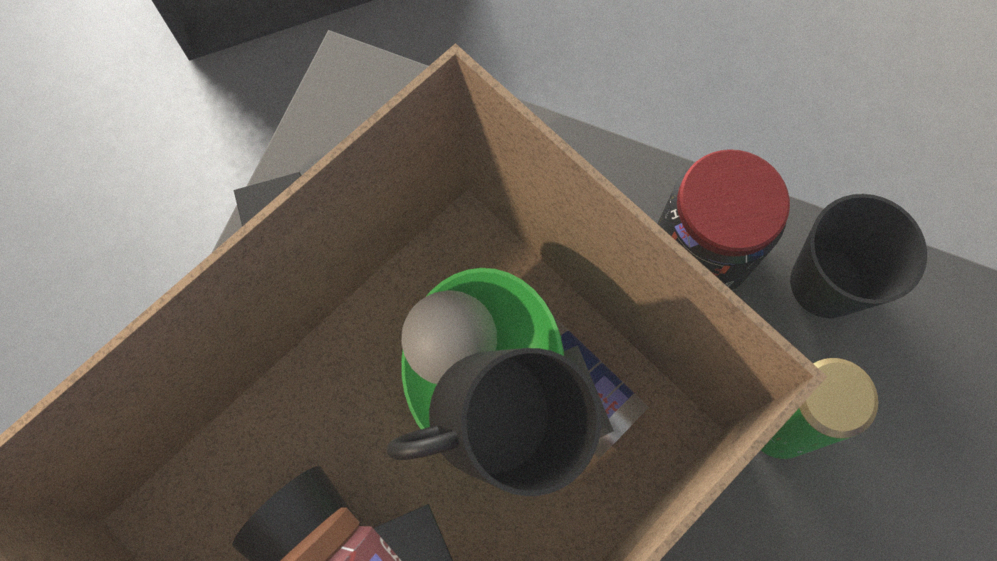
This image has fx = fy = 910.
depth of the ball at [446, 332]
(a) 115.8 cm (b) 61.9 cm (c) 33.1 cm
b
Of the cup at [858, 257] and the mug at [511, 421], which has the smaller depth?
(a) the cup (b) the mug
b
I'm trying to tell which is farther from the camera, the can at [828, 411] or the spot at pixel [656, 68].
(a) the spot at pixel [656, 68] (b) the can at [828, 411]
a
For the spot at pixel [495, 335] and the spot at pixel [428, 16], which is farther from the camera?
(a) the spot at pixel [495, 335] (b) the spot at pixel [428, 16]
b
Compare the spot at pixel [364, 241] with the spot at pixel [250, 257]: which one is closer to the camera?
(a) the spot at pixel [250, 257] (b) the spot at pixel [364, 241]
a
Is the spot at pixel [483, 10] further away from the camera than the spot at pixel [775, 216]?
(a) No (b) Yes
b
